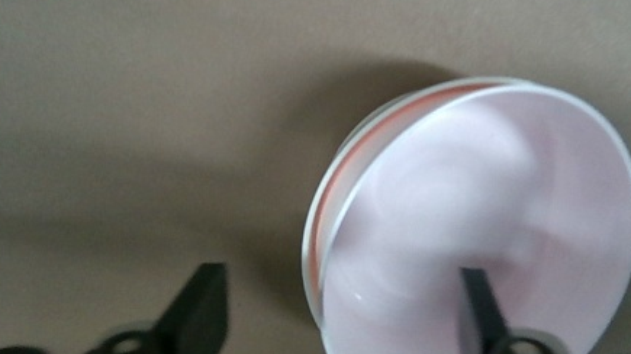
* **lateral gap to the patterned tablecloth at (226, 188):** not in frame
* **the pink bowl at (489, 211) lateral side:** right
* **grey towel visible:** no
